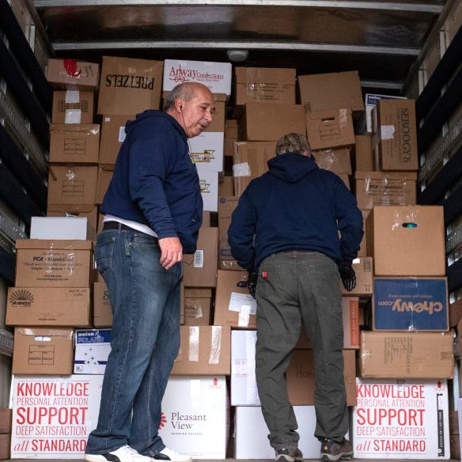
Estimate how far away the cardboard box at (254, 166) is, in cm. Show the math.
Endpoints: (239, 141), (239, 196)
True span ≈ 32.1 cm
Span in the image = 196 − 141 = 55 px
Focal length ≈ 860 px
Depth = focal length × true span ÷ span in the image = 860 × 32.1 ÷ 55 = 501.9 cm
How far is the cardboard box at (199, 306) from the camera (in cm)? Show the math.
Endpoints: (198, 288), (198, 325)
True span ≈ 19.9 cm
Span in the image = 325 − 288 = 37 px
Depth = focal length × true span ÷ span in the image = 860 × 19.9 ÷ 37 = 462.5 cm
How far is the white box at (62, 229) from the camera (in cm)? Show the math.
Endpoints: (29, 228), (87, 228)
True span ≈ 30.5 cm
Span in the image = 87 − 29 = 58 px
Depth = focal length × true span ÷ span in the image = 860 × 30.5 ÷ 58 = 452.2 cm
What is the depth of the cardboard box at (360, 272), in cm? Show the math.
Endpoints: (358, 256), (358, 295)
True span ≈ 20.2 cm
Span in the image = 295 − 256 = 39 px
Depth = focal length × true span ÷ span in the image = 860 × 20.2 ÷ 39 = 445.4 cm
